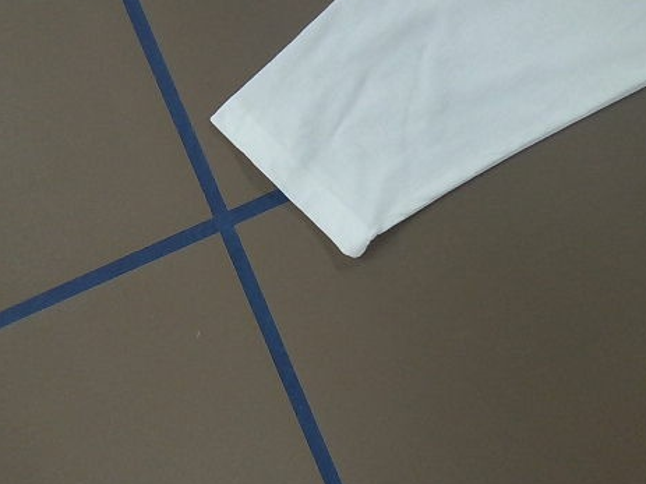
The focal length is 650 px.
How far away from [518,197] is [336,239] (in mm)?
113

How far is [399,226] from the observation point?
15.66 inches

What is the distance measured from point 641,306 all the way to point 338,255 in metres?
0.182

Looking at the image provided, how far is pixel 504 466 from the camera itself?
38.5 cm

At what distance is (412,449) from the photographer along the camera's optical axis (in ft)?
1.283

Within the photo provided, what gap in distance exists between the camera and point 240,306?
1.330 feet

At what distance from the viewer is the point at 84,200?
0.419 m

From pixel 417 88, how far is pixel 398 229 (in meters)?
0.087

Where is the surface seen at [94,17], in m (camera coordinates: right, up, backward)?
(-0.148, 0.145, -0.423)

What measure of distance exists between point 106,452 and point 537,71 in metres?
0.356

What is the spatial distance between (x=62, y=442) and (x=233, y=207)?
18.6cm

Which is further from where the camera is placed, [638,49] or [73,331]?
[73,331]

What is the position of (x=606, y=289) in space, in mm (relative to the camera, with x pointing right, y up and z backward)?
(169, -28, -383)

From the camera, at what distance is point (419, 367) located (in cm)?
39.3

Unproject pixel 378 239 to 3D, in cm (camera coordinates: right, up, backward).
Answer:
(3.4, 0.2, -39.9)

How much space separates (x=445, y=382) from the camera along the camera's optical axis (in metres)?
0.391

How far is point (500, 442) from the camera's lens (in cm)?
38.6

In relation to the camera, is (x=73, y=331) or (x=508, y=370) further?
(x=73, y=331)

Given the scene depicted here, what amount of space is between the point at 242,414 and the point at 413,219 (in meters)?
0.161

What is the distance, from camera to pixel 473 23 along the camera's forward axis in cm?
39.7
